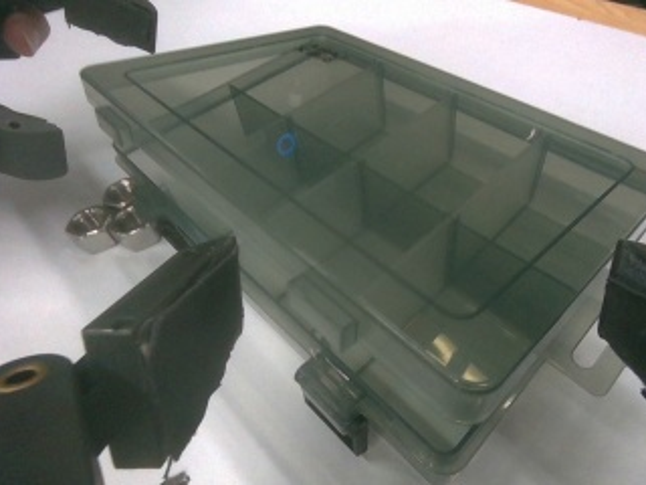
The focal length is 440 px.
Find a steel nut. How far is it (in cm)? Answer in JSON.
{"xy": [87, 231], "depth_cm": 20.6}
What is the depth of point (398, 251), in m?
0.20
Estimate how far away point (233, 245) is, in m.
0.09
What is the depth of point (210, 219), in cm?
14.1
